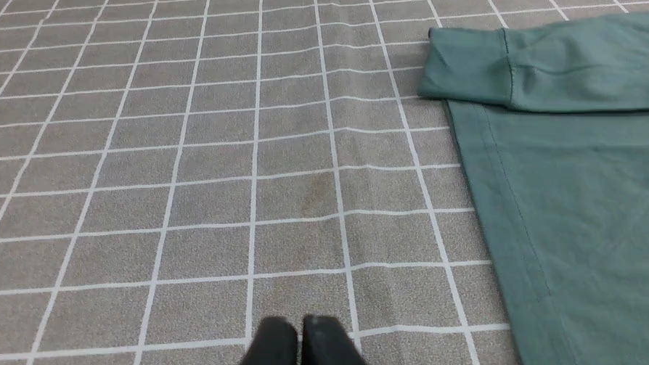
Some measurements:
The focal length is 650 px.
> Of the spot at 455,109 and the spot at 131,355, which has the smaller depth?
The spot at 131,355
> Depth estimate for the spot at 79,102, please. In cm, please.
Around 44.7 cm
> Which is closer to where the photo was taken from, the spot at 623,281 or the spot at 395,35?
The spot at 623,281
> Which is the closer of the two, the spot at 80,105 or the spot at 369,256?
The spot at 369,256
